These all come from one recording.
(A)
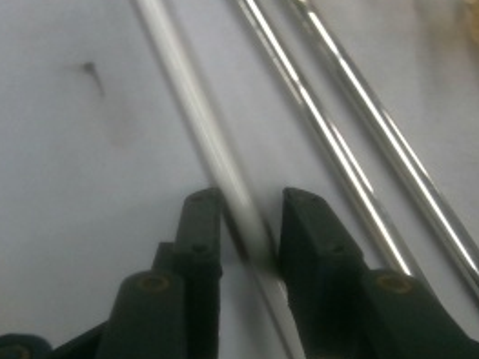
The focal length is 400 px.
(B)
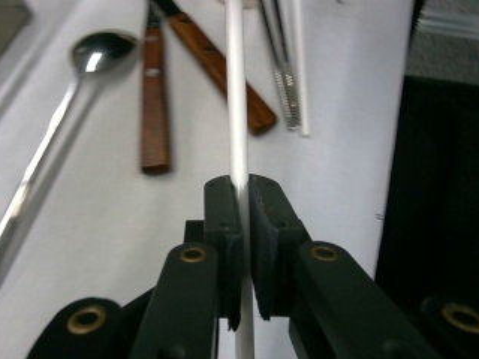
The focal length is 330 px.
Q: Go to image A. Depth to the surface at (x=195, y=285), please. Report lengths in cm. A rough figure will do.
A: Approx. 7 cm.
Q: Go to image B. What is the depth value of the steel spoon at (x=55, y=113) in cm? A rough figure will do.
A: Approx. 18 cm.
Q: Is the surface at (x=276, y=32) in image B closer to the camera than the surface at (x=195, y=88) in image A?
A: No.
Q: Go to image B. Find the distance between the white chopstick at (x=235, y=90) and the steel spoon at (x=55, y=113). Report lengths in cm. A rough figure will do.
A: Approx. 13 cm.
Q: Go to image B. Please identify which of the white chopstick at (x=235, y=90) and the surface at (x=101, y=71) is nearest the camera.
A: The white chopstick at (x=235, y=90).
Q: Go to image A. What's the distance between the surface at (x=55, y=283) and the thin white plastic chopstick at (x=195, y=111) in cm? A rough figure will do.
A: Approx. 6 cm.
